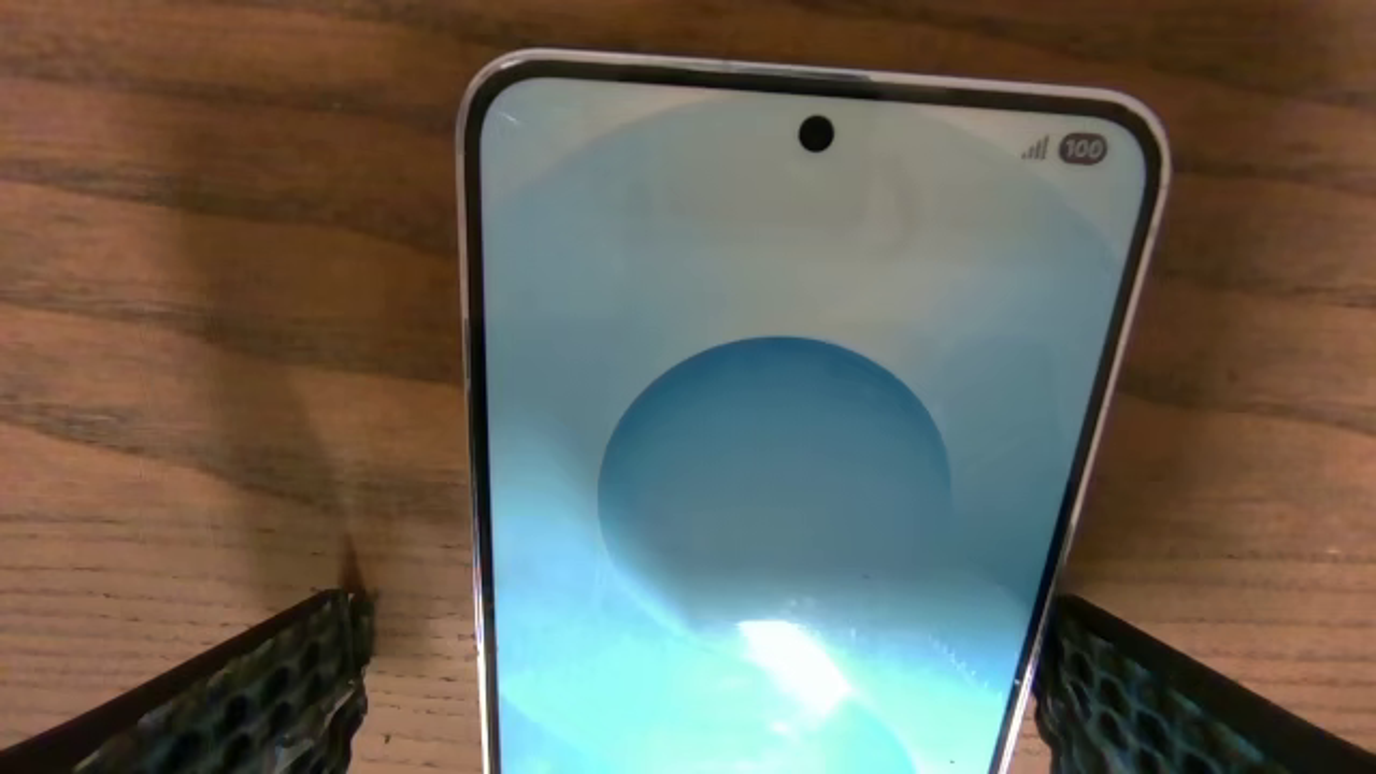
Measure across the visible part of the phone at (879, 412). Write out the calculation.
Real size: about 7.4 cm
Opposite edges: (469, 412), (1101, 412)
Apparent size = 1101 - 469 = 632 px
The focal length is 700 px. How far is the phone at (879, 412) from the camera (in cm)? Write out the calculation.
Depth = focal length * real size / apparent size = 700 * 7.4 / 632 = 8.2 cm
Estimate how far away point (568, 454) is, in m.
0.082
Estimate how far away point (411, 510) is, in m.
0.090
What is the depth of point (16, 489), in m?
0.088
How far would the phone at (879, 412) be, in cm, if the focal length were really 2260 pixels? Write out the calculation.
Depth = focal length * real size / apparent size = 2260 * 7.4 / 632 = 26.5 cm
